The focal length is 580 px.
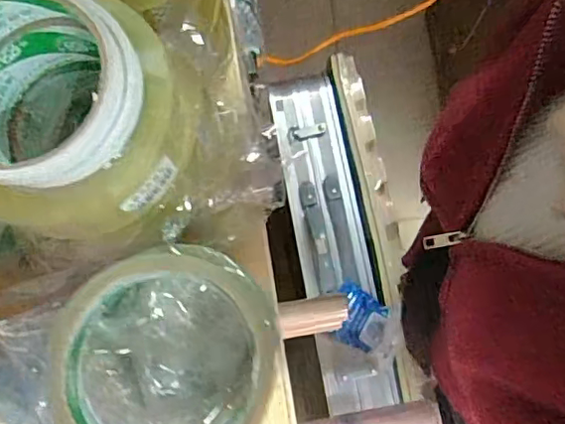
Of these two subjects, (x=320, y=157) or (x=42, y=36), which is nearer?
(x=42, y=36)

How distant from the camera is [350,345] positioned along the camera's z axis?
31.72 inches

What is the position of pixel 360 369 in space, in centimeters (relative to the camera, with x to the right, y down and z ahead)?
(10.9, 21.9, 80.9)

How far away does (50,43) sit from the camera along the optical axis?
287 mm

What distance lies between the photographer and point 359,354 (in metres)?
0.807

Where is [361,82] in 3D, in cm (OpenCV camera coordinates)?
(12.7, -20.6, 92.1)

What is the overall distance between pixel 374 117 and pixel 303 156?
0.139 m

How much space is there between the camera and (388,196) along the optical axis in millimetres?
875

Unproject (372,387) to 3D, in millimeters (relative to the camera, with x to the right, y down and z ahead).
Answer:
(124, 242, 802)

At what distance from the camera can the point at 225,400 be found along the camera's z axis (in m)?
0.259

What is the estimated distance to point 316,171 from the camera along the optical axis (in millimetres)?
871

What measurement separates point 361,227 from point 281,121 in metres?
0.202

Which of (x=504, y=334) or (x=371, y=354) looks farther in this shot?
(x=371, y=354)

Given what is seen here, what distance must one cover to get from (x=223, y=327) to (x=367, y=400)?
573 mm

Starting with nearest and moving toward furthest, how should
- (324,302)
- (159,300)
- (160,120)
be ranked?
(159,300) < (160,120) < (324,302)

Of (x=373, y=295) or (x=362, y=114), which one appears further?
(x=362, y=114)

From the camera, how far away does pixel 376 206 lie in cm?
87.1

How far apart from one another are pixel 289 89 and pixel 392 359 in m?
0.440

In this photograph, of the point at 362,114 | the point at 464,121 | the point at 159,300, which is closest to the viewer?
the point at 159,300

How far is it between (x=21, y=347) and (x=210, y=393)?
0.294 feet

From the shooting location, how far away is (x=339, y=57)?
0.915 m

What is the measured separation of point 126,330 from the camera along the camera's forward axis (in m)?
0.269
